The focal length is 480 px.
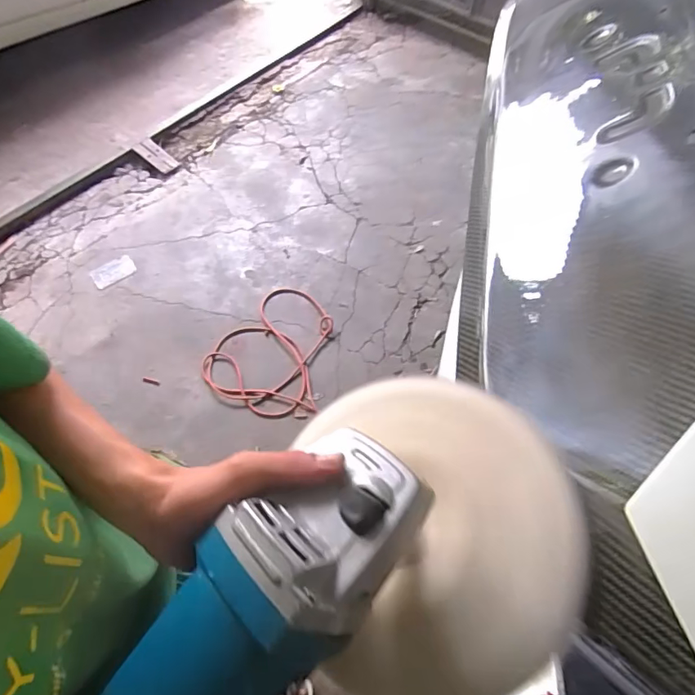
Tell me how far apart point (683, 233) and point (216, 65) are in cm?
247.9

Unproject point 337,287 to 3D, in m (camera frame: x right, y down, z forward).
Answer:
(-0.055, -0.211, 1.686)

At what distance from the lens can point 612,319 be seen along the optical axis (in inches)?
15.28

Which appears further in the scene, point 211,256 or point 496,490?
point 211,256

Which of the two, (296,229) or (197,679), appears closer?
(197,679)

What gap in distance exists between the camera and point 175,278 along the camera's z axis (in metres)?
1.68

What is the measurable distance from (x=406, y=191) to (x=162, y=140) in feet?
3.63

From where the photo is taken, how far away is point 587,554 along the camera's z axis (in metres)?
0.31

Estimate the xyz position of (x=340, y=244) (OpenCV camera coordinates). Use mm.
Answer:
(-50, -383, 1806)

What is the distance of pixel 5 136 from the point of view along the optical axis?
1878 mm

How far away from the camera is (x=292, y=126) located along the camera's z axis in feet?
7.11

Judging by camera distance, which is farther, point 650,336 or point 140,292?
point 140,292

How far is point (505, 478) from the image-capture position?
13.15 inches

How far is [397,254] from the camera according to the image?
1792 mm

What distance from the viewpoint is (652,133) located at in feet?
1.51

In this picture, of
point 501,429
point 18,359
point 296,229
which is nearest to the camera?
point 18,359

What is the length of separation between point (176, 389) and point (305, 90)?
1.64 metres

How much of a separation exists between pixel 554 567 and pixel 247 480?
18.8 cm

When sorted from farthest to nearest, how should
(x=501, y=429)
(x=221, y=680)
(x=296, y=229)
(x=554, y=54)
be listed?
(x=296, y=229) > (x=554, y=54) > (x=501, y=429) > (x=221, y=680)

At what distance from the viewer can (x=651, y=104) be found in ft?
1.59

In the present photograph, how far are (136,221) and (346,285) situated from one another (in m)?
0.88

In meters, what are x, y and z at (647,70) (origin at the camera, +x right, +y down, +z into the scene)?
(0.271, -0.260, 0.507)

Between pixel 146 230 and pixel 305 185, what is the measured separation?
2.194ft
